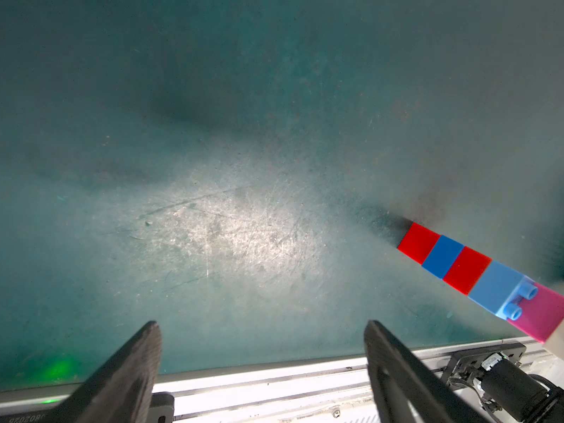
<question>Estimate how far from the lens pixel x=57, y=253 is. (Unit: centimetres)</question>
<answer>13.7</answer>
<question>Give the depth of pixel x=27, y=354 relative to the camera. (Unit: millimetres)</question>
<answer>149</answer>
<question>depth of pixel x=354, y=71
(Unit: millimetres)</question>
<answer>176</answer>
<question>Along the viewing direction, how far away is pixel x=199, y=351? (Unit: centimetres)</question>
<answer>20.4</answer>
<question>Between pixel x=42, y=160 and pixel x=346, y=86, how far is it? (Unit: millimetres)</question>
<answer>198</answer>
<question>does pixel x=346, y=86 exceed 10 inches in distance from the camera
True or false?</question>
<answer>false</answer>
